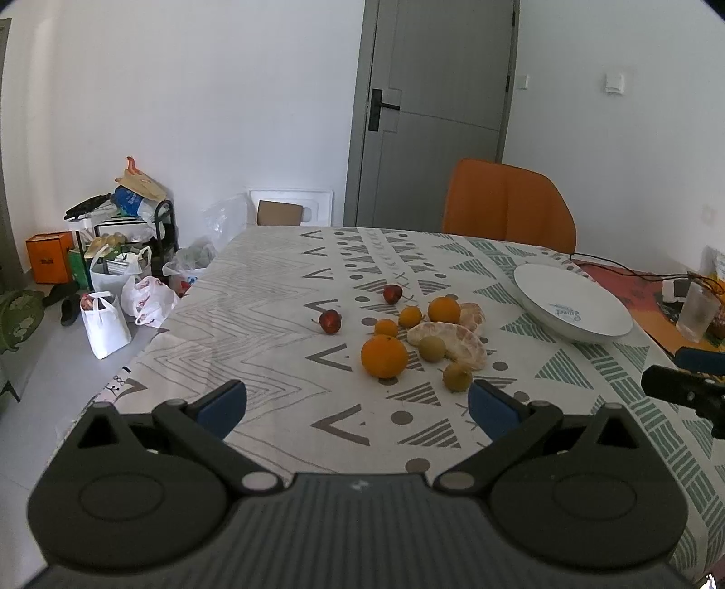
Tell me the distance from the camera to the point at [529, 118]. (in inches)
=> About 56.1 inches
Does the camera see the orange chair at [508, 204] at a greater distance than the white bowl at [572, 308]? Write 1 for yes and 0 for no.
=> 1
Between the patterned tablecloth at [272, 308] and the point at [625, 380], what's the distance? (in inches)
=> About 17.7 inches
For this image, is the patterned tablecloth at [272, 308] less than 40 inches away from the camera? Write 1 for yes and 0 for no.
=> 1
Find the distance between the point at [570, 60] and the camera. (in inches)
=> About 39.6 inches
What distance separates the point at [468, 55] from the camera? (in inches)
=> About 55.9 inches
